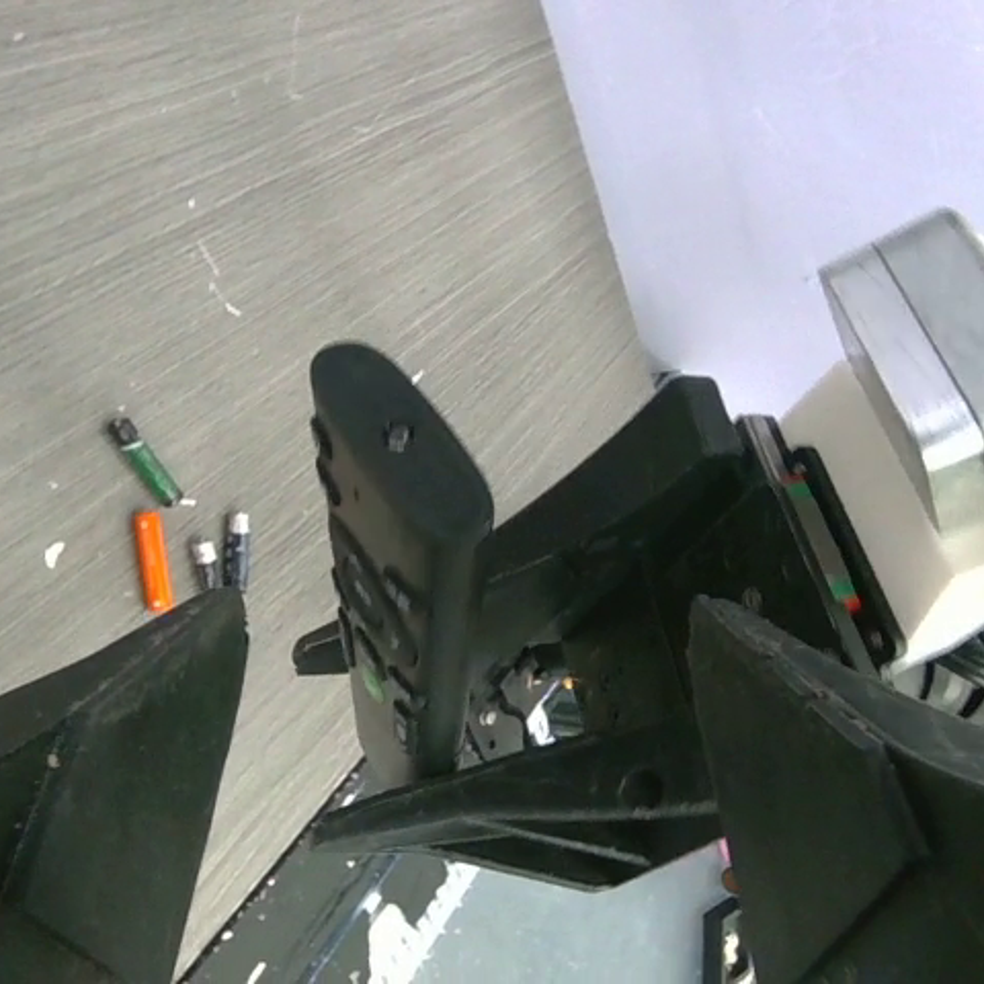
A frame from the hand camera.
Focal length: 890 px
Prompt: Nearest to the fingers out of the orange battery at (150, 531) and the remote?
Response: the remote

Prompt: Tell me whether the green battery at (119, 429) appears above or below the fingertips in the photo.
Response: above

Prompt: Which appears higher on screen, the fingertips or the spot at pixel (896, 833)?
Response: the fingertips

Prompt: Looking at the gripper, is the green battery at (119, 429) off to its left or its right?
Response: left

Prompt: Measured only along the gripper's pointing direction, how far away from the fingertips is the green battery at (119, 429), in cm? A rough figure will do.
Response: 18cm

